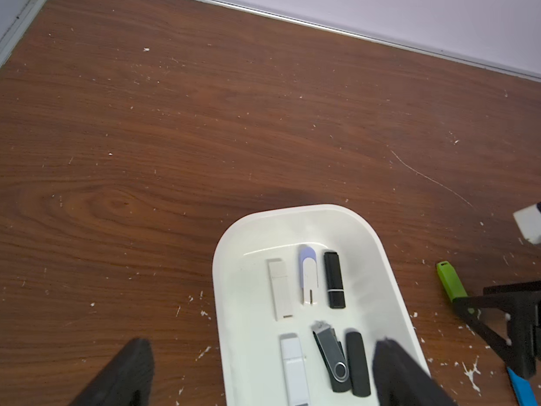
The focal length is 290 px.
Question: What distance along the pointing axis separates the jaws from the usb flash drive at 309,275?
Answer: Still 17.0cm.

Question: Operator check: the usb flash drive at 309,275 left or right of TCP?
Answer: The usb flash drive at 309,275? right.

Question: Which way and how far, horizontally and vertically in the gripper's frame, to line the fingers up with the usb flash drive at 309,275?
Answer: You'd move 4.8cm right and 14.3cm down.

